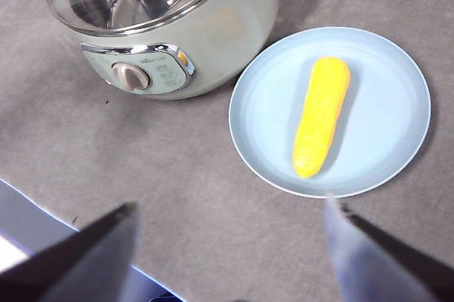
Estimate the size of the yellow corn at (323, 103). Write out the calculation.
Physical span ≈ 12.8 cm
Edges: (305, 177), (335, 58)
Apparent span = sqrt((335 - 305)^2 + (177 - 58)^2) = 123 px
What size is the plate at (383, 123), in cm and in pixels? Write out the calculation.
Physical span ≈ 19.9 cm
Edges: (229, 112), (430, 112)
Apparent span = 430 - 229 = 201 px
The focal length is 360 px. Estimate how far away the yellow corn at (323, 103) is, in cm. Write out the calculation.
Depth = focal length * physical span / apparent span = 360 * 12.8 / 123 = 37.5 cm
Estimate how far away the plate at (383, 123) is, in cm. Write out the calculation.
Depth = focal length * physical span / apparent span = 360 * 19.9 / 201 = 35.6 cm
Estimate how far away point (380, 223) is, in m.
0.34
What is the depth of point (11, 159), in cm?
48.9
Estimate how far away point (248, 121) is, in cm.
41.1
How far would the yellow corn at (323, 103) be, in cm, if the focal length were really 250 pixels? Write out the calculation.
Depth = focal length * physical span / apparent span = 250 * 12.8 / 123 = 26.0 cm
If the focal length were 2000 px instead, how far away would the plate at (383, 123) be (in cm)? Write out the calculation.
Depth = focal length * physical span / apparent span = 2000 * 19.9 / 201 = 198.0 cm
